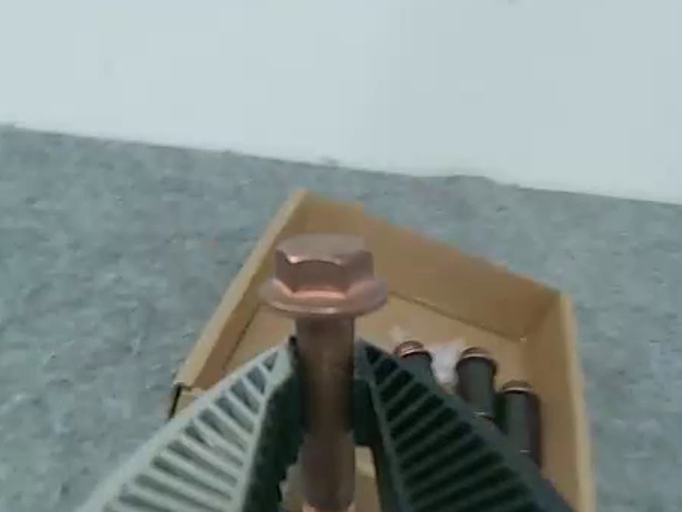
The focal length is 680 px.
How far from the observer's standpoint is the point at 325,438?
0.126 metres

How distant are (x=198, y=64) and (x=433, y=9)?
0.530 ft

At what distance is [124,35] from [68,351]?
8.52 inches

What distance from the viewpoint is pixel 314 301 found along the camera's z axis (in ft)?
0.374

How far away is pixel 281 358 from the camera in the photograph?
12.1cm

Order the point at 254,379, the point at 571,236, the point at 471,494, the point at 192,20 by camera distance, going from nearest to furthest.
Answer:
the point at 471,494
the point at 254,379
the point at 192,20
the point at 571,236

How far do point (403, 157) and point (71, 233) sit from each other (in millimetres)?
254

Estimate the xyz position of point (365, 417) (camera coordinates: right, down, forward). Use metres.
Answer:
(0.004, 0.028, 0.117)

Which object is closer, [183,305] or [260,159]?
[183,305]

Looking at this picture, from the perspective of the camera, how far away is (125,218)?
41.0cm

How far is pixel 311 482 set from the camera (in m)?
0.131

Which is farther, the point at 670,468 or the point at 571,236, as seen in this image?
the point at 571,236

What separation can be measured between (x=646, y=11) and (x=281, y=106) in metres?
0.275

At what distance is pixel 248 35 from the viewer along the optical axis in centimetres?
45.5

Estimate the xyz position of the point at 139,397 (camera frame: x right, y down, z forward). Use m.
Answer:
(-0.091, 0.064, 0.313)

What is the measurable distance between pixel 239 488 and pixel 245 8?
0.403 meters

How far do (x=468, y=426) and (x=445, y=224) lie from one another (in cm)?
40.2

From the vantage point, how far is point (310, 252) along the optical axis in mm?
114

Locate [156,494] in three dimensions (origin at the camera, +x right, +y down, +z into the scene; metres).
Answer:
(-0.024, 0.031, 0.088)

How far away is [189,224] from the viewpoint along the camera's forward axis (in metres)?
0.421

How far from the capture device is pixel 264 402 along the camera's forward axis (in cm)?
10.6

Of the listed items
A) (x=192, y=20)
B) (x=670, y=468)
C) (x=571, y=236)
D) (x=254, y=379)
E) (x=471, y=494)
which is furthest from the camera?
(x=571, y=236)

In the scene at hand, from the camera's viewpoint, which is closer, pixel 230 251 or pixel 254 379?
pixel 254 379
